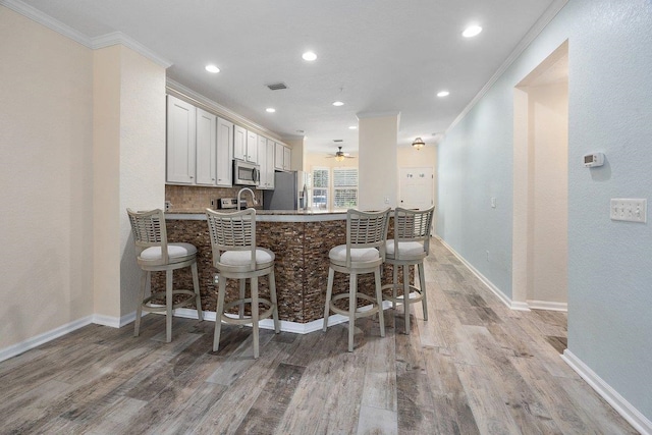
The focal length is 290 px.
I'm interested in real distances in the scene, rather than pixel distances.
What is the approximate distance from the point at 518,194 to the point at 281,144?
4658 millimetres

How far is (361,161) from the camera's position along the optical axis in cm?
519

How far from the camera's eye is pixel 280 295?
8.56ft

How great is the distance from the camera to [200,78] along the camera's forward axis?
11.8 ft

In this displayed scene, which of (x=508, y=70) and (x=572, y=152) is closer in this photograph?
(x=572, y=152)

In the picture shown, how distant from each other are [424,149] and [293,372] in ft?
24.7

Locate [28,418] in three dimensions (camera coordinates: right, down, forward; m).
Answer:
(-1.57, 1.06, 1.54)

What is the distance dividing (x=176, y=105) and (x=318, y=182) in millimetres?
6146

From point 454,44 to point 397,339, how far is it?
2.79m

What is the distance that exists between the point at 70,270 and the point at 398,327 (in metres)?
2.97

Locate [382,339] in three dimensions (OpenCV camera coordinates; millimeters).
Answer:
(473, 1022, 2455)

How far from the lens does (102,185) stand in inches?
107

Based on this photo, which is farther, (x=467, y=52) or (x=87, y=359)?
(x=467, y=52)

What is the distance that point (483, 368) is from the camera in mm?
2021

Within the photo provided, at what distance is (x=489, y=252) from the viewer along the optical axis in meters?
3.87

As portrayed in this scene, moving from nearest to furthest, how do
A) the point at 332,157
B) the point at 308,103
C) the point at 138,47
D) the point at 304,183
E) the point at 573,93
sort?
1. the point at 573,93
2. the point at 138,47
3. the point at 308,103
4. the point at 304,183
5. the point at 332,157

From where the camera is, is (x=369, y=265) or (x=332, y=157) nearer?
(x=369, y=265)

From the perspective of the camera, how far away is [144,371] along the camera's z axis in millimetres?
1975

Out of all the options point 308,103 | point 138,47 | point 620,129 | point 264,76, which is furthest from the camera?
point 308,103

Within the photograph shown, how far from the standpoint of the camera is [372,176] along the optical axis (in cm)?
517

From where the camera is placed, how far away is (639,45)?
1.51 metres

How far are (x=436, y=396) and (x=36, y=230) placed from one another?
3160 mm

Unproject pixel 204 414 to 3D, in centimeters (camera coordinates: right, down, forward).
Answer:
(-65, 106, 158)
